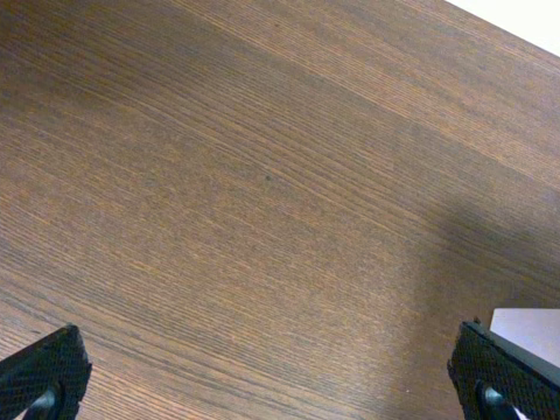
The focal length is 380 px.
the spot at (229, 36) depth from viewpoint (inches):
13.0
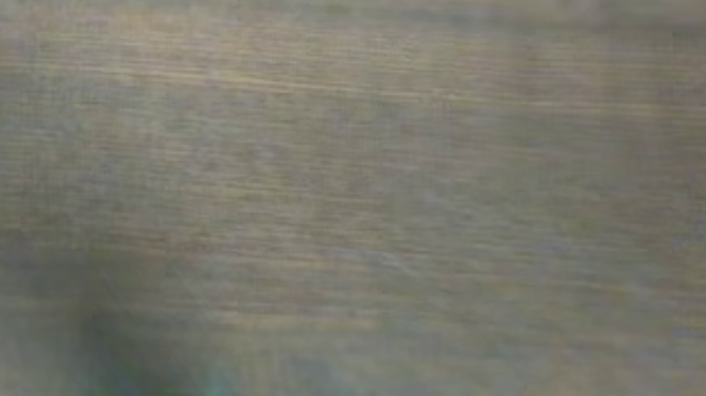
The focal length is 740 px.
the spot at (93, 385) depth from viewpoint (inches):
9.7
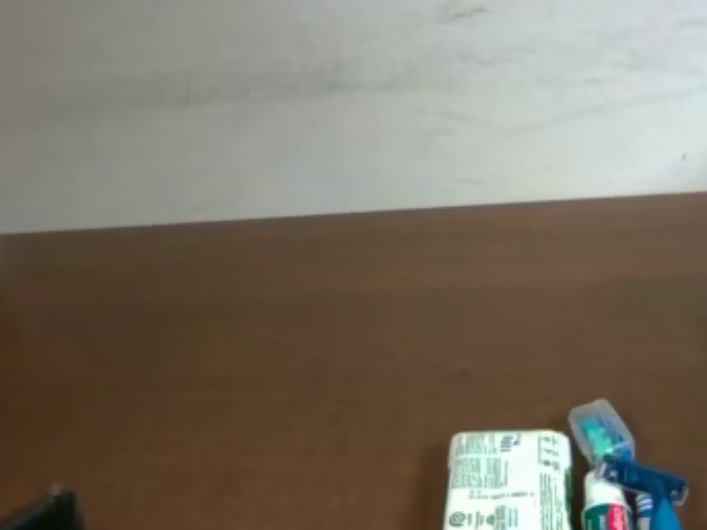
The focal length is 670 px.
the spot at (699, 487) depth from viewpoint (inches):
11.6
